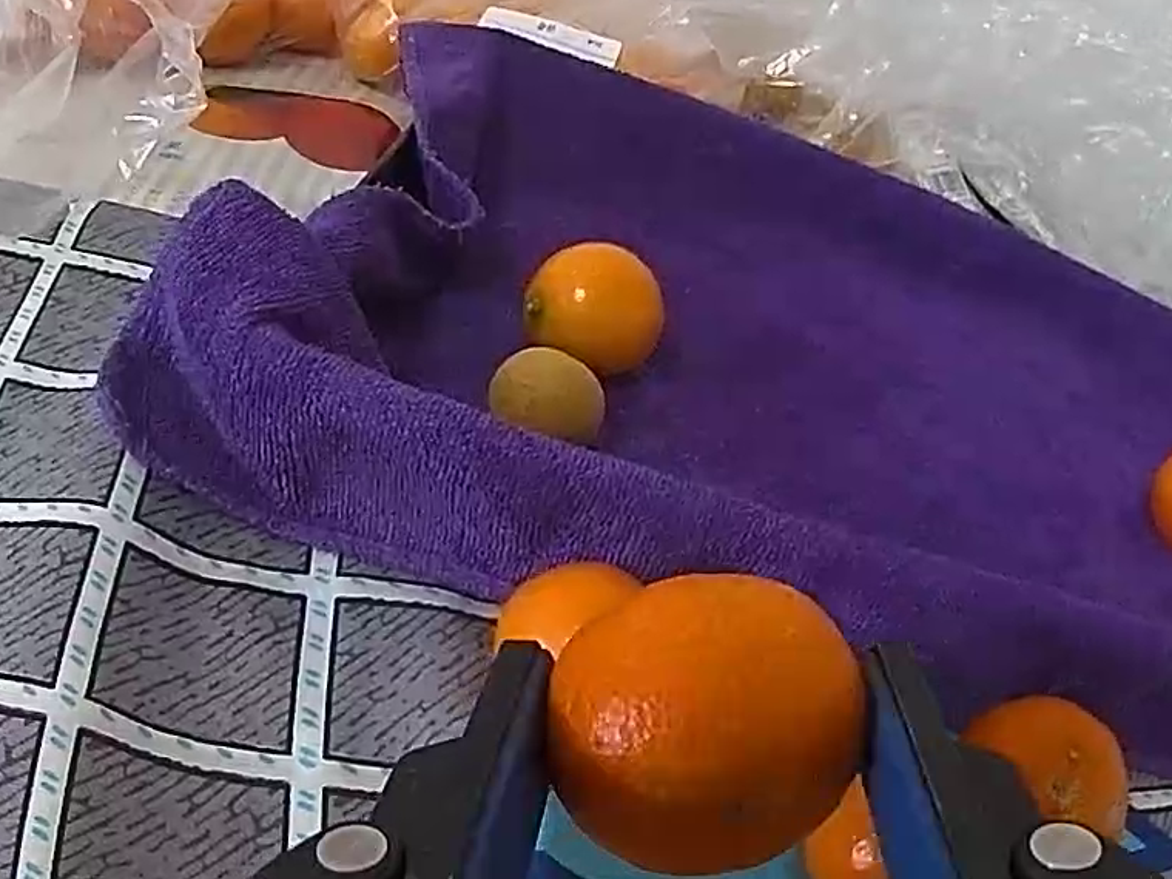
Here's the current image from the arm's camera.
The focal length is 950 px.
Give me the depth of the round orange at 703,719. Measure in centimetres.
Roughly 9.9 cm from the viewpoint.
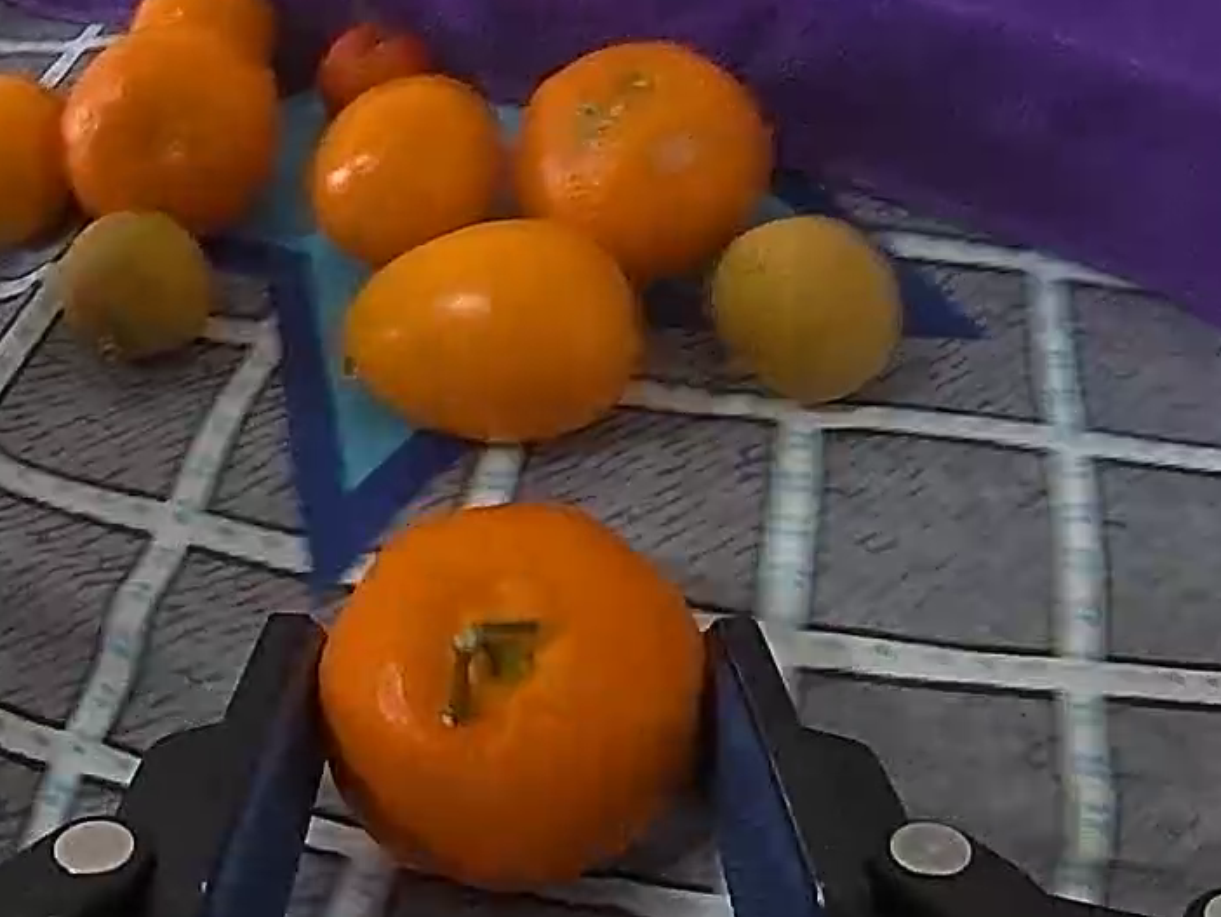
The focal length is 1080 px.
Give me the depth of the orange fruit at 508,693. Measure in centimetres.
Roughly 9.1 cm from the viewpoint.
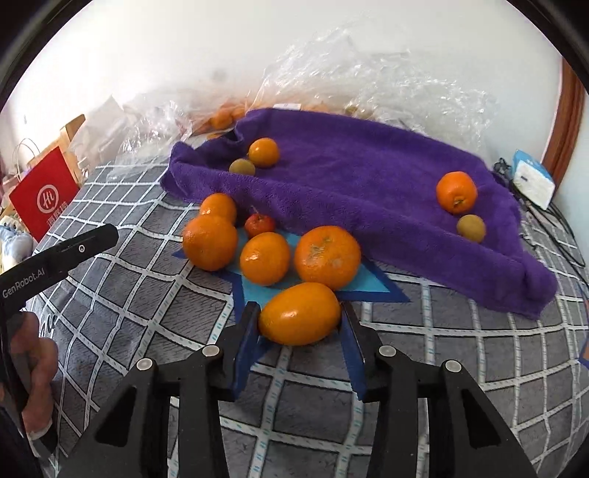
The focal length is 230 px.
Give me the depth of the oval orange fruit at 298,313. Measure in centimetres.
Roughly 9.9 cm from the viewpoint.
